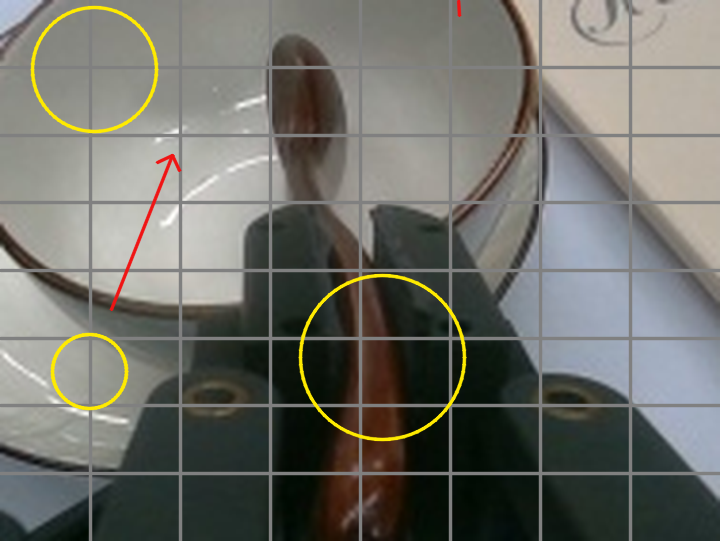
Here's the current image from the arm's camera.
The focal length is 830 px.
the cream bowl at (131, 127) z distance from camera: 21.3 cm
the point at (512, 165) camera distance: 15.3 cm
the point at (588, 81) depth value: 26.3 cm
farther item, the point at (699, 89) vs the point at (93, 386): The point at (699, 89)
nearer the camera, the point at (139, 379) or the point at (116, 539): The point at (116, 539)
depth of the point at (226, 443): 7.0 cm
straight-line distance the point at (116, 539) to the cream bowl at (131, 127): 17.1 cm
